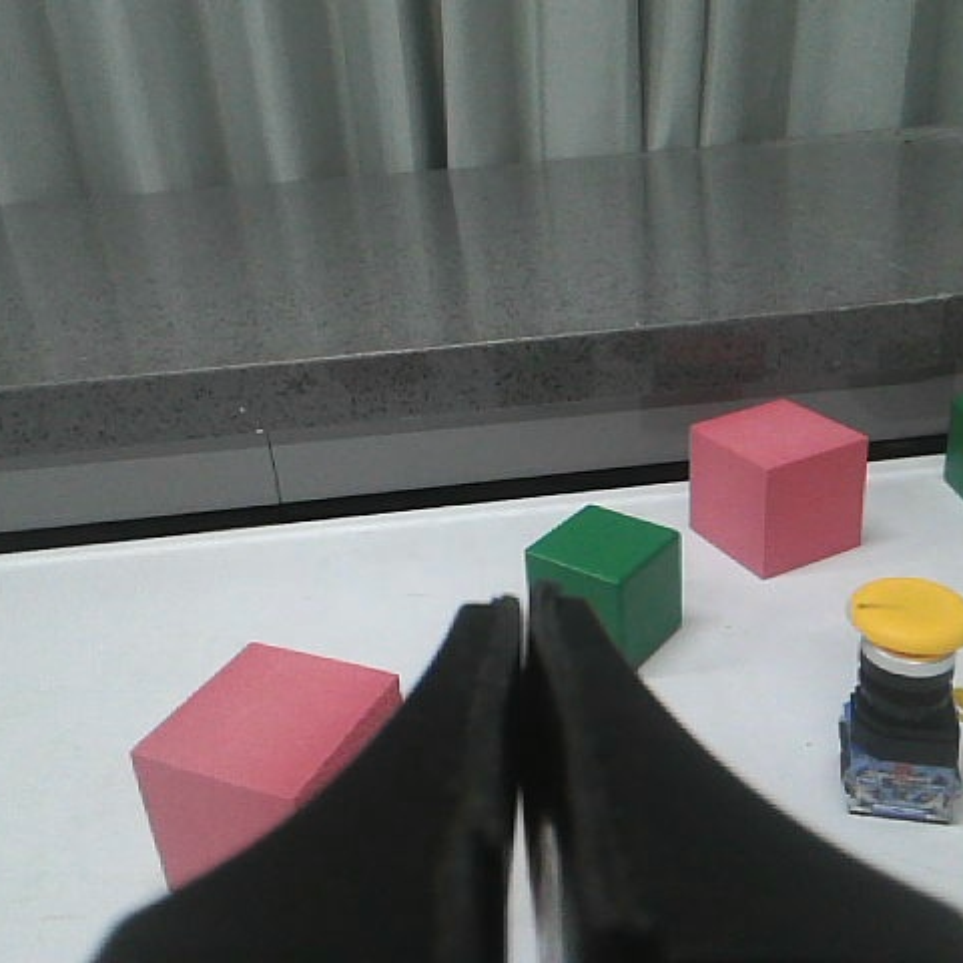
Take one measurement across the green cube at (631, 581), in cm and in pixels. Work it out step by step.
Real size ≈ 6.8 cm
Endpoints: (558, 526), (682, 619)
Size in pixels = √((682 − 558)² + (619 − 526)²) = 155 px
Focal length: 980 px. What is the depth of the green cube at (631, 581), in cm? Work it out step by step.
Depth = focal length × real size / size in pixels = 980 × 6.8 / 155 = 43.0 cm
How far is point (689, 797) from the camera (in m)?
0.072
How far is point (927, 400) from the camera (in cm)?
55.9
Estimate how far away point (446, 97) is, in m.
1.101
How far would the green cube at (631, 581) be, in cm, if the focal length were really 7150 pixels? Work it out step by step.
Depth = focal length × real size / size in pixels = 7150 × 6.8 / 155 = 313.7 cm
